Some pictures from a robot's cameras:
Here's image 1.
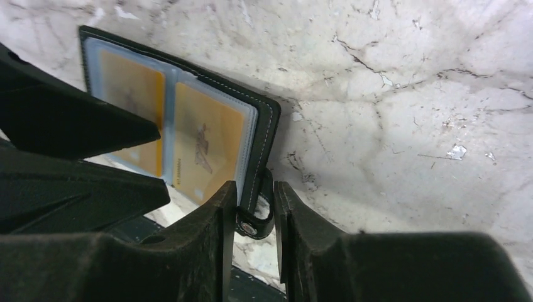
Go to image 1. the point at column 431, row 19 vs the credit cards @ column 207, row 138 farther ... the credit cards @ column 207, row 138
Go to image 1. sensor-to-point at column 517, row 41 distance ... 107 mm
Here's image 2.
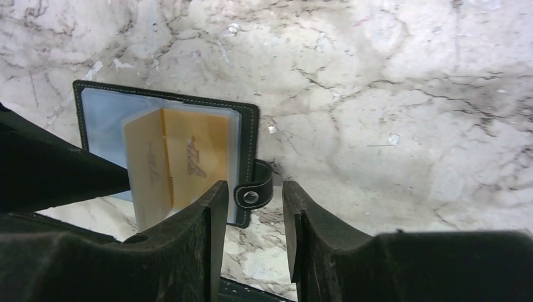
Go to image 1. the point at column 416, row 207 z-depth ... 151 mm
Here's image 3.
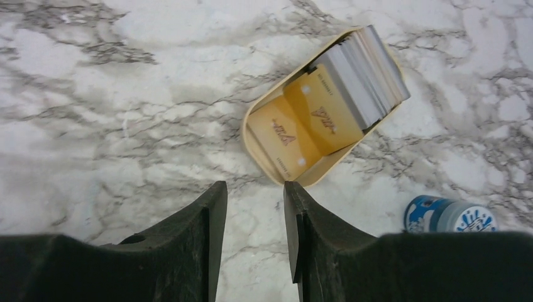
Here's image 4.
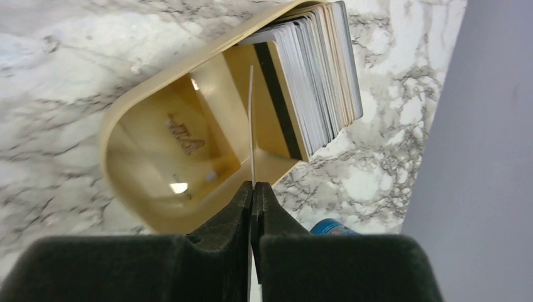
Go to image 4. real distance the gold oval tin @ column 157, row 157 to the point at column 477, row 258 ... 457 mm
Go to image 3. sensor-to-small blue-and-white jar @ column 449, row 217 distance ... 290 mm
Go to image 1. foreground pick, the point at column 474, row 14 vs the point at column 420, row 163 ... the point at column 474, row 14
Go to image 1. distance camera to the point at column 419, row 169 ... 142 mm
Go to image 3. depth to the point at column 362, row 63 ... 269 mm
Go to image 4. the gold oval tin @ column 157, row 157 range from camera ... 186 mm
